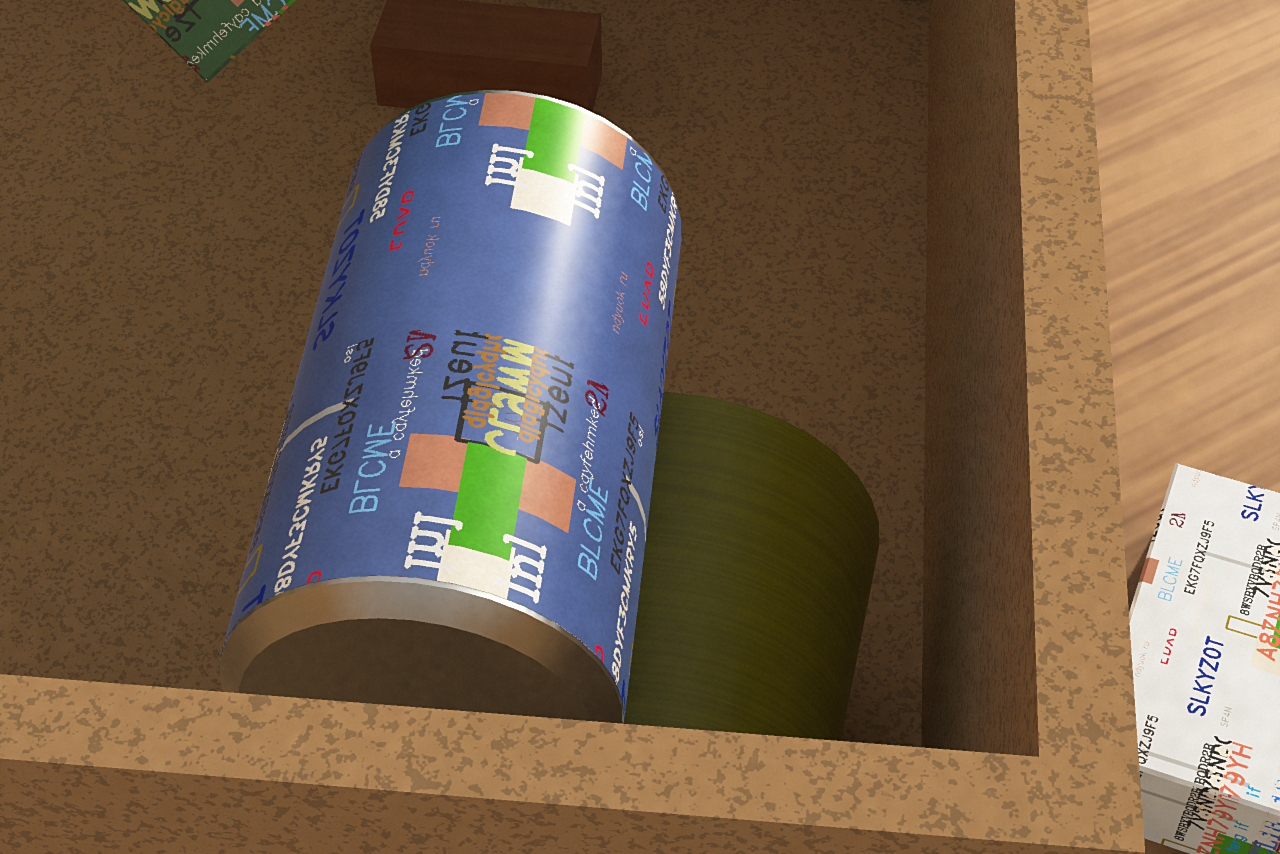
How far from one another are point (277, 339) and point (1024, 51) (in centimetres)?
24.9

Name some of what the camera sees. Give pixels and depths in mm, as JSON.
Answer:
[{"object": "can", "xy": [471, 423], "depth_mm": 340}]

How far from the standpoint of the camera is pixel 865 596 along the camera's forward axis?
1.430ft

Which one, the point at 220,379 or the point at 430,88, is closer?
the point at 220,379

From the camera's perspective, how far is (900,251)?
1.885ft

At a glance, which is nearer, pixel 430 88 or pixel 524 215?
pixel 524 215

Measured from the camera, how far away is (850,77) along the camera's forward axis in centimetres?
62.2

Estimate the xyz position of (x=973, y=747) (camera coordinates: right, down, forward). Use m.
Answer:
(0.057, 0.054, 0.359)

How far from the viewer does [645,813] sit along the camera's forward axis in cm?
27.1

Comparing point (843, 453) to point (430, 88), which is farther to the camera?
point (430, 88)

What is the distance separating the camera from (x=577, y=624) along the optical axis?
0.328m

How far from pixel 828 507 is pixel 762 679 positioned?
45mm

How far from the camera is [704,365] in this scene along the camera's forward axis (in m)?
0.547

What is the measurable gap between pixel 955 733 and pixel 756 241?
0.705 ft

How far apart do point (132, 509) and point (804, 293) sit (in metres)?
0.183

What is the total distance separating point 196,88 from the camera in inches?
24.40

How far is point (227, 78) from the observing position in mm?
623

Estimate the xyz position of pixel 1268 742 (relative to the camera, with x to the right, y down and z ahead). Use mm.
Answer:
(132, 66, 445)
